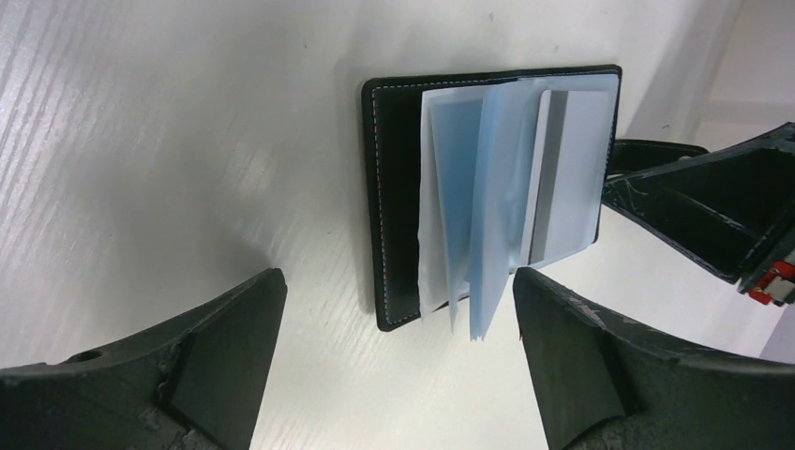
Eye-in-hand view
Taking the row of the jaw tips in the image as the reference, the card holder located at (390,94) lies above it.
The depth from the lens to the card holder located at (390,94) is 14.6 centimetres.
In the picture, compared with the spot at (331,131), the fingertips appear lower.
